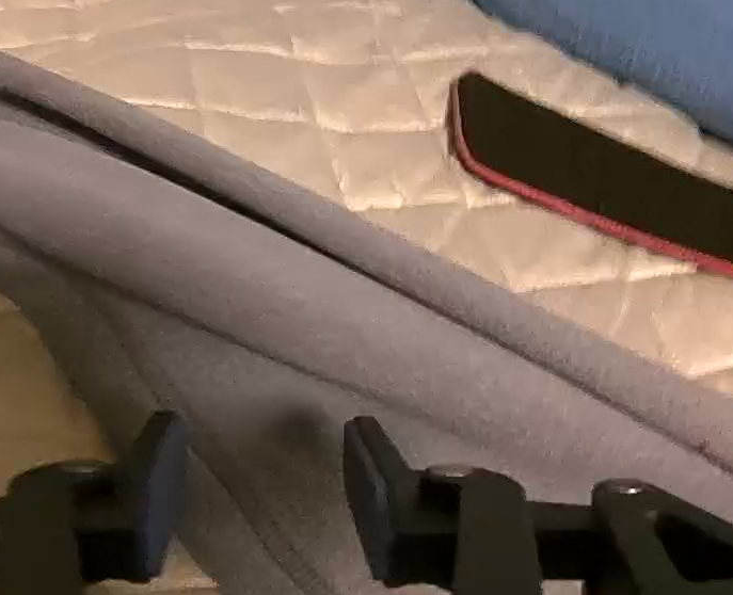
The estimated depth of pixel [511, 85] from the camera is 33.2 centimetres.
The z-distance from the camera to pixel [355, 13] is 35.3 centimetres.
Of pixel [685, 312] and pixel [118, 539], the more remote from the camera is pixel [685, 312].
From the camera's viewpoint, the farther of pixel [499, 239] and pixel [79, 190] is pixel [499, 239].
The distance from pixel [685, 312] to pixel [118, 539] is 23.4 centimetres.
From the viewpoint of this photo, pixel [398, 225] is 26.9 centimetres away.
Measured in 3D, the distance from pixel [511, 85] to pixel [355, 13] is 8.2 centimetres.
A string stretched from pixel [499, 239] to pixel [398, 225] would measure 3.7 centimetres.
